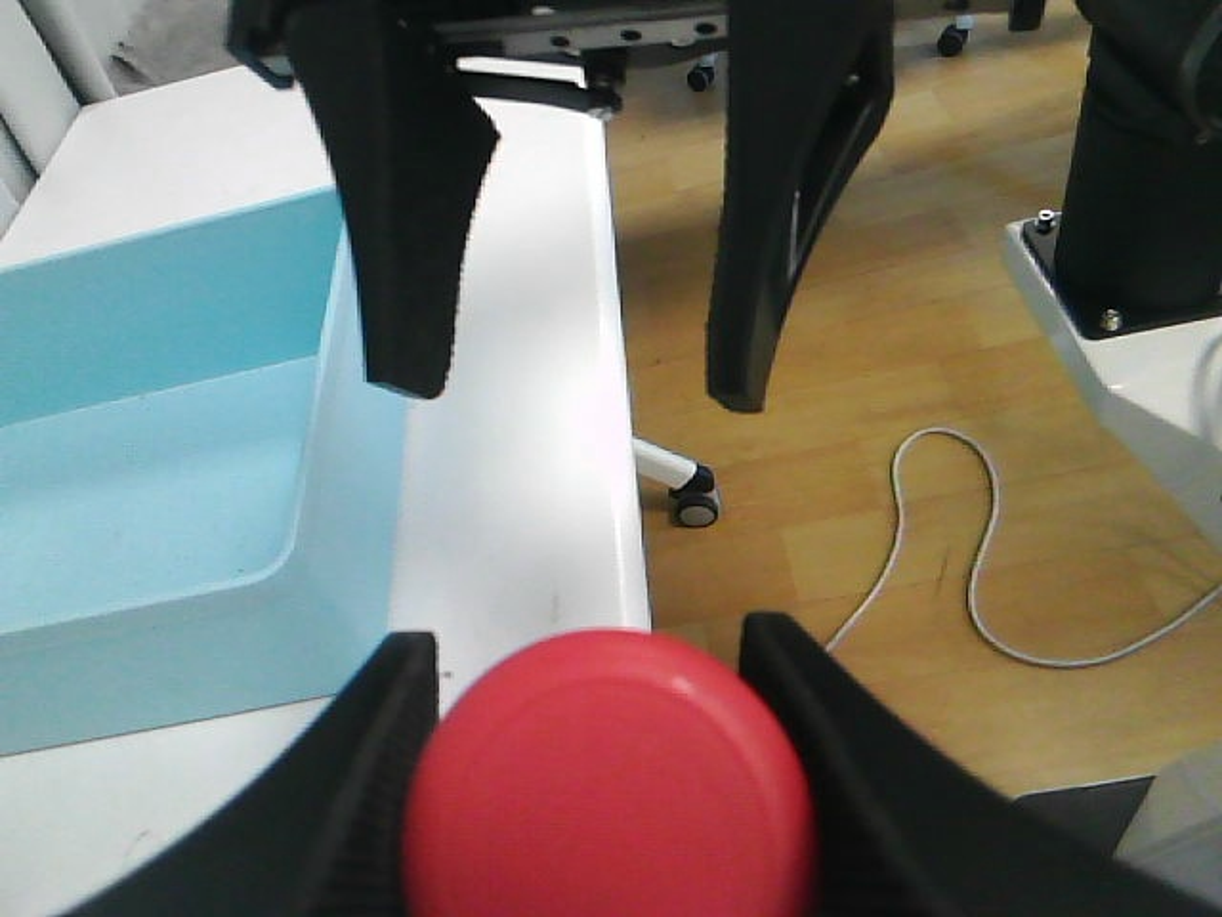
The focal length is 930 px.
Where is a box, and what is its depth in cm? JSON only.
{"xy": [201, 449], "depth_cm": 51.4}
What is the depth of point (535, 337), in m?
0.516
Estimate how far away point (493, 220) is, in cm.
59.6
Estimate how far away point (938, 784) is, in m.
0.077
